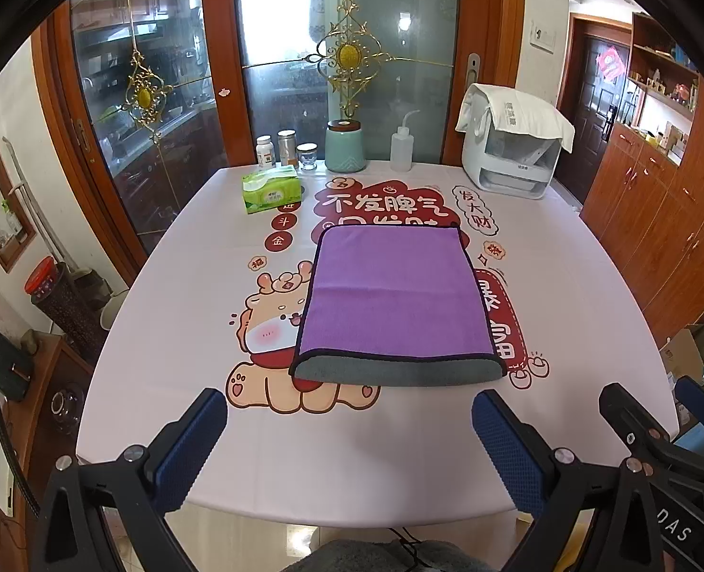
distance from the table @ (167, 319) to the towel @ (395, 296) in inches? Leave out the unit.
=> 15.7
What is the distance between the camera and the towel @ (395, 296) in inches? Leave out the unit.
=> 18.5
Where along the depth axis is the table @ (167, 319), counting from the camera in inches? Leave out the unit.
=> 17.3
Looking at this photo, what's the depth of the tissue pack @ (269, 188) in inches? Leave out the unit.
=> 24.2
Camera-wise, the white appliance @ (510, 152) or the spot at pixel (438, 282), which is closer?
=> spot at pixel (438, 282)
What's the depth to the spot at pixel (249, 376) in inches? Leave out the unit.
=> 14.8
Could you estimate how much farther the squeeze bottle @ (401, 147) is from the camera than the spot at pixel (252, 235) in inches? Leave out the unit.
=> 6.2
